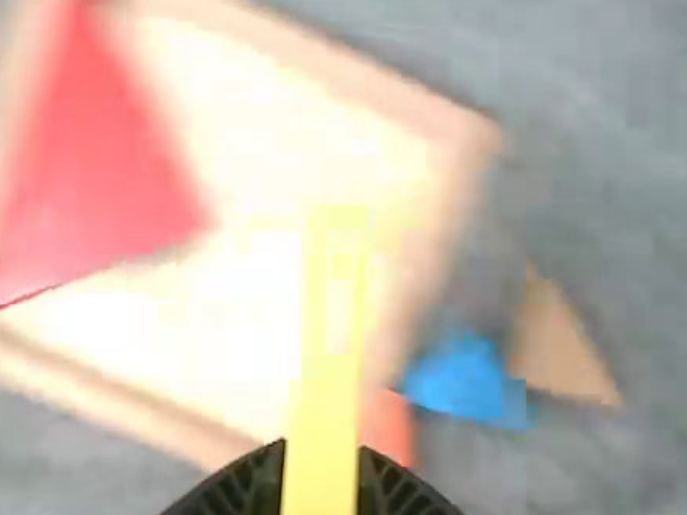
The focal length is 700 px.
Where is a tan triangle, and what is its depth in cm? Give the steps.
Pixel: (555, 347)
Edge pixels: (510, 372), (584, 329)
Apparent span = sqrt((584 - 510)^2 + (372 - 329)^2) = 86 px
Physical span ≈ 2.6 cm
Depth = focal length * physical span / apparent span = 700 * 2.6 / 86 = 21.2 cm
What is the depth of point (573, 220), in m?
0.21
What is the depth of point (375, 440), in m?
0.20
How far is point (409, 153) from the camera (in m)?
0.20
